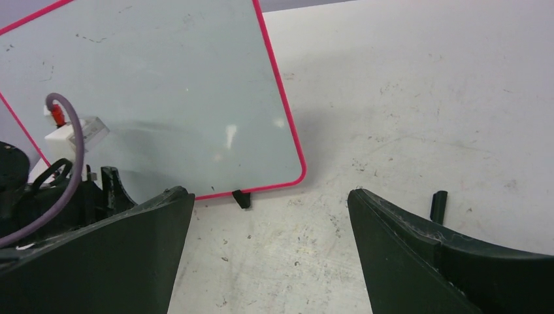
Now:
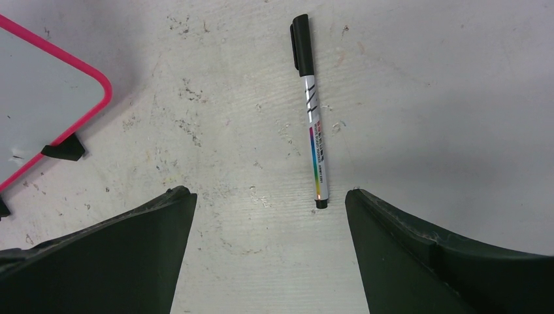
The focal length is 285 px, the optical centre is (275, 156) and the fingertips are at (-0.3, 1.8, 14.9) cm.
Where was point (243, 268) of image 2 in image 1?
out of view
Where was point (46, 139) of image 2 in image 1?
[241, 186]
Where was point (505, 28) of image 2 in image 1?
out of view
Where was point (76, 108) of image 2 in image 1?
[276, 178]
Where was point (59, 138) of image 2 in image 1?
[247, 190]
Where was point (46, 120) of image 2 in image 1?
[256, 175]
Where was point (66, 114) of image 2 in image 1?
[267, 179]
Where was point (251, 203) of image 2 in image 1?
[362, 294]
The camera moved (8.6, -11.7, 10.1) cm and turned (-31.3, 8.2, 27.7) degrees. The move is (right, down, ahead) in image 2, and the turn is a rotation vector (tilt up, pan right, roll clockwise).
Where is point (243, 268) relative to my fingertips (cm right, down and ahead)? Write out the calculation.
Same point in image 1: out of view, so can't triangulate
Depth: about 25.8 cm
Right of the camera = (x - centre x) * depth / focal length = (243 - 275) * 25.8 / 285 = -2.9 cm
Down from the camera = (y - centre y) * depth / focal length = (268 - 156) * 25.8 / 285 = 10.1 cm
From the fingertips = (right, down, depth) - fingertips = (-2.9, 10.1, 25.8) - (-0.3, 1.8, 14.9) = (-2.6, 8.3, 10.9) cm
Between the fingers? no
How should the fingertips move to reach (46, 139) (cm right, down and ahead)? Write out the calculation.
Same point in image 1: (241, 186)
Lens distortion: small
Corrected for the turn = (241, 186) rotated by (31.3, -8.2, -27.7) degrees = (174, 52)
Disparity in x = 174 - 46 = 128 px
Pixels from centre = 174 - 275 = -101 px
Depth = (focal length * move right - pixels from centre * move ahead) / disparity = (285 * 8.6 - (-101) * 10.1) / 128 = (2451 - (-1020.1)) / 128 = 3471.1 / 128 = 27.1 cm
Right of the camera: about -22.2 cm
Down from the camera: about -1.7 cm
From the fingertips = (right, down, depth) - fingertips = (-22.2, -1.7, 27.1) - (-0.3, 1.8, 14.9) = (-21.9, -3.5, 12.2) cm
Between the fingers? no
